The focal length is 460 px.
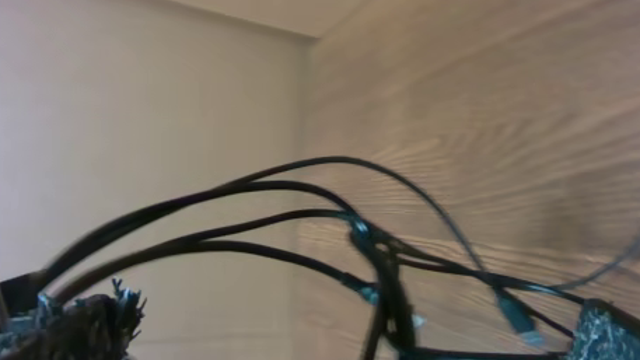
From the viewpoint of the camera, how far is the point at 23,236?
81.8cm

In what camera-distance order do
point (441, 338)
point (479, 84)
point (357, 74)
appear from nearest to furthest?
1. point (479, 84)
2. point (441, 338)
3. point (357, 74)

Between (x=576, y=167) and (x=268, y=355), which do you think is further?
(x=268, y=355)

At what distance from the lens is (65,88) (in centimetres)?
84.3

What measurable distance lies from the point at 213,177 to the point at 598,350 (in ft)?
2.899

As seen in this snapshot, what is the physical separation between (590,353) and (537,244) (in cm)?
34.4

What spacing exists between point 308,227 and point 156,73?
0.423 m

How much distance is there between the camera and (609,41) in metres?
0.339

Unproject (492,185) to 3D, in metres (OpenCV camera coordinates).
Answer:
(0.177, 0.006, 0.455)

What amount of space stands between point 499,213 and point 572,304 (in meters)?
0.109

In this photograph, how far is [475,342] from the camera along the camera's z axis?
0.468m

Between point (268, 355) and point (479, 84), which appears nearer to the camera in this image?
point (479, 84)

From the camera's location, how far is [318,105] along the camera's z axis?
0.918m

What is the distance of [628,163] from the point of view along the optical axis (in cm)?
32.3

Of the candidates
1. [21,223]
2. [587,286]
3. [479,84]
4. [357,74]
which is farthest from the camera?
[21,223]

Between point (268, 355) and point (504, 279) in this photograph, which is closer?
point (504, 279)

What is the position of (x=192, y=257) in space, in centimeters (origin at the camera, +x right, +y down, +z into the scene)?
(-24.5, 14.8, 91.5)

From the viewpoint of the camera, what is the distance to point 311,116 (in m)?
0.948

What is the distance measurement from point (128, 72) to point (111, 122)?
101mm

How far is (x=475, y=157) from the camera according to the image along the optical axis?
48.0 centimetres

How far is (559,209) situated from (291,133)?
26.23 inches

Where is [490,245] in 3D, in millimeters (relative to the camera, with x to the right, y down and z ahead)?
(174, 67, 454)

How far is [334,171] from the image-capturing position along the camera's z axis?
32.36 inches
